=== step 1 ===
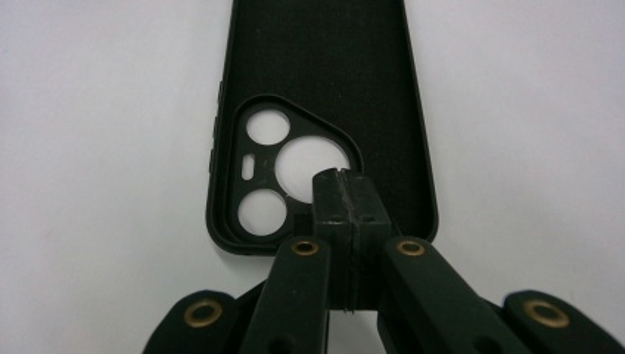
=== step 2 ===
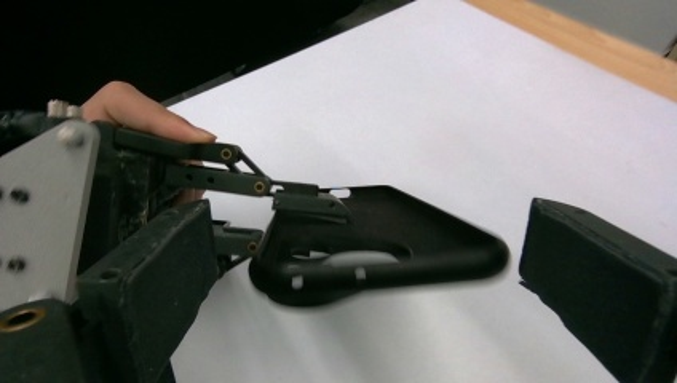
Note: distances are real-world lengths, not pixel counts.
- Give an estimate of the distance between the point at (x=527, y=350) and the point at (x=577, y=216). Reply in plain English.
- That's roughly 18.9 cm.
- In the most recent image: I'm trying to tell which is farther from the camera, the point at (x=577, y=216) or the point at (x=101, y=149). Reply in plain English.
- The point at (x=101, y=149) is further away.
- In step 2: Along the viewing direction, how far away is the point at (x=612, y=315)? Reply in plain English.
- Estimated at 6.9 cm.
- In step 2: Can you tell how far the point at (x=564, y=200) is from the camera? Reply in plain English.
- Estimated at 28.7 cm.
